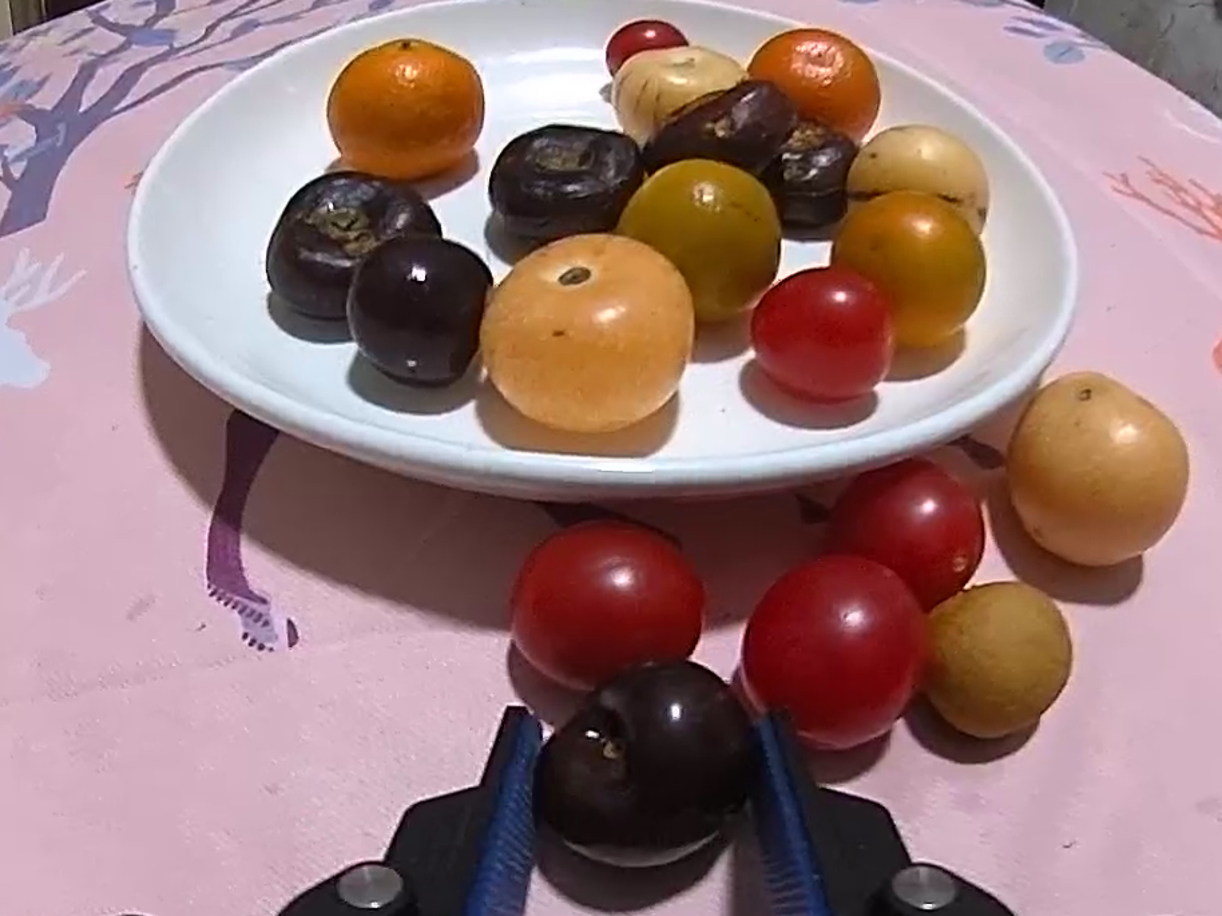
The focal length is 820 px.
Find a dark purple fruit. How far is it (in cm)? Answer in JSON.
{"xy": [641, 762], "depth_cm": 10.6}
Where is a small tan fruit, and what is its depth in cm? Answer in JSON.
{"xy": [999, 658], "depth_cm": 12.5}
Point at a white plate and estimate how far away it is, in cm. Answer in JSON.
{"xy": [213, 183], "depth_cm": 19.6}
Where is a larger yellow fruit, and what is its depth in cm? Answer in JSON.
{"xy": [1096, 466], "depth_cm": 14.3}
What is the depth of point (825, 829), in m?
0.09
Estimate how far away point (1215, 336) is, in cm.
22.9
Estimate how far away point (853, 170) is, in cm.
19.9
